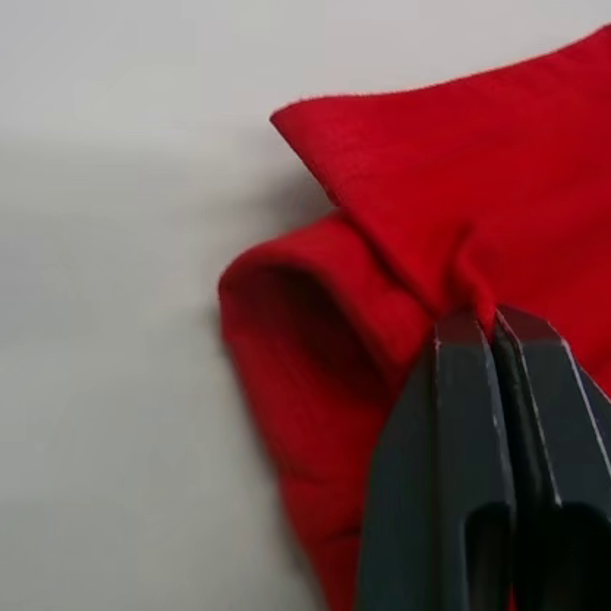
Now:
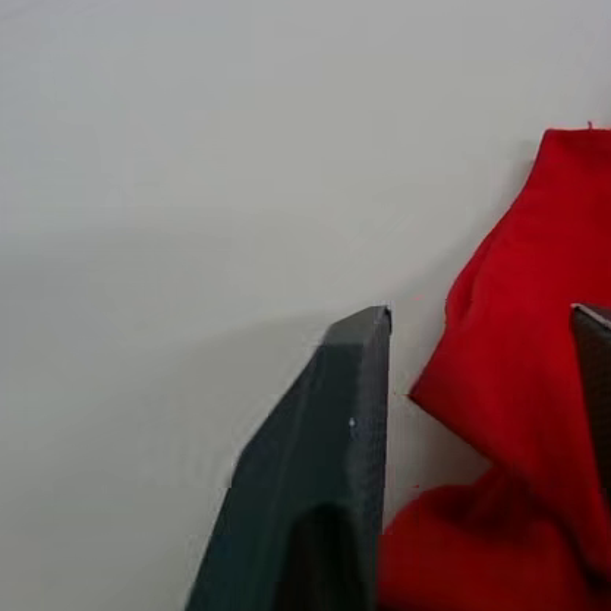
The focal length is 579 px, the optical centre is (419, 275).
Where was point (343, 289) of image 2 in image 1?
hidden
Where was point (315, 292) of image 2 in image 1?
hidden
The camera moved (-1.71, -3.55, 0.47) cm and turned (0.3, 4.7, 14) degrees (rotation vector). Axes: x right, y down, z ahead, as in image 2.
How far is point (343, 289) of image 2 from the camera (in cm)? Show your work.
Match in image 1: hidden, so can't triangulate
Estimated depth ~ 13.3 cm
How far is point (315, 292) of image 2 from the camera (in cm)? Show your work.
Match in image 1: hidden, so can't triangulate
Estimated depth ~ 13.3 cm
